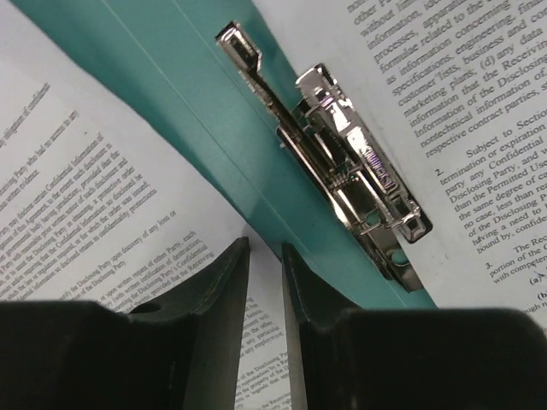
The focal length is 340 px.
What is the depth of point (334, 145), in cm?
12.6
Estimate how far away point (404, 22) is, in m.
0.111
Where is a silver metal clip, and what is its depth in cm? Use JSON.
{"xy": [323, 131], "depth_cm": 12.4}
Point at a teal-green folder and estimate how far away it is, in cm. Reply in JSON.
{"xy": [150, 50], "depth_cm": 12.6}
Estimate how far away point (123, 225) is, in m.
0.156
